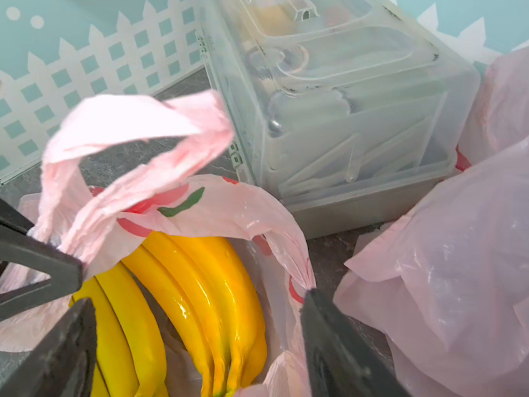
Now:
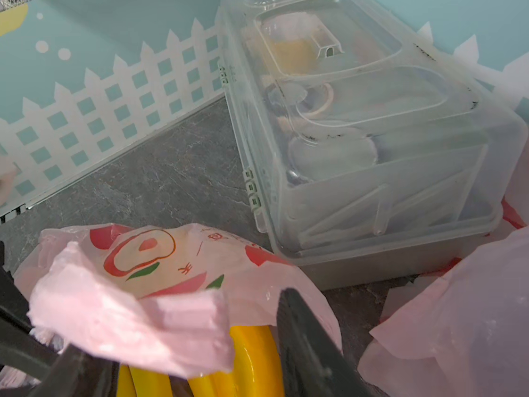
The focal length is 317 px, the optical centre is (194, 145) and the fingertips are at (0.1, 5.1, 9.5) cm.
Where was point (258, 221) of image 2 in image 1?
[240, 177]
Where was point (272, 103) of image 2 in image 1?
[254, 64]
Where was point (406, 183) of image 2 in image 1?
[375, 131]
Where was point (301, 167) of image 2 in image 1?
[282, 118]
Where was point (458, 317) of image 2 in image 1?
[420, 239]
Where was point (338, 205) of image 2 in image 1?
[316, 155]
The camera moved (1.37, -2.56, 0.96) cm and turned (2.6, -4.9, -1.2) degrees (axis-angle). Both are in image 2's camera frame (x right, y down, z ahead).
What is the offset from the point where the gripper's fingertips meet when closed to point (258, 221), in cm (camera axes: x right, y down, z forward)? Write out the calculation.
Same point in image 1: (240, 177)
Lens distortion: small, but non-square pixels can throw off triangulation
Depth ≈ 35.2 cm
Right of the camera ≈ 7.1 cm
Down from the camera ≈ 8.0 cm
From the fingertips = (right, down, depth) − fingertips = (7.1, 8.0, 35.2) − (0.1, 5.1, 9.5) = (7.0, 2.9, 25.7) cm
Would closing now pinch that exact spot? no
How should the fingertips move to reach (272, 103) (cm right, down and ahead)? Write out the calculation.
Same point in image 1: (254, 64)
Lens distortion: small, but non-square pixels can throw off triangulation
Depth ≈ 33.0 cm
Right of the camera ≈ 8.1 cm
Down from the camera ≈ -4.0 cm
From the fingertips = (right, down, depth) − fingertips = (8.1, -4.0, 33.0) − (0.1, 5.1, 9.5) = (8.0, -9.1, 23.5) cm
Would closing now pinch that exact spot? no
